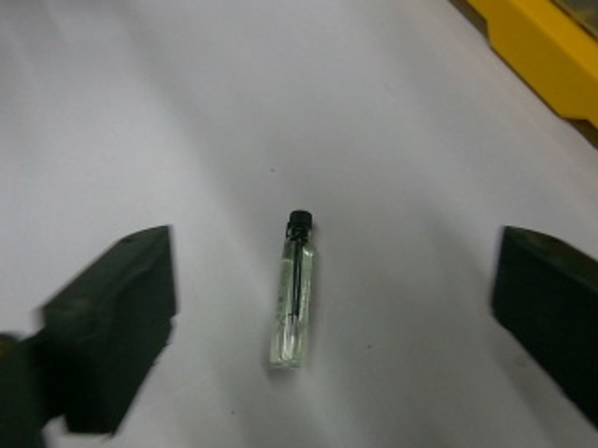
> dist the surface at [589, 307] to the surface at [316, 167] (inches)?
Roughly 4.2 in
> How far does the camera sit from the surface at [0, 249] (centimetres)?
Roughly 13.8 cm
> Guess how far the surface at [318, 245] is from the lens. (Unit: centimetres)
Roughly 14.6 cm
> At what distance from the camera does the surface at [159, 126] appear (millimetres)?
Roughly 164 mm
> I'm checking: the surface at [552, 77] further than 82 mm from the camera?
Yep
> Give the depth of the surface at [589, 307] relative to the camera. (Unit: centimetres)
Roughly 6.9 cm
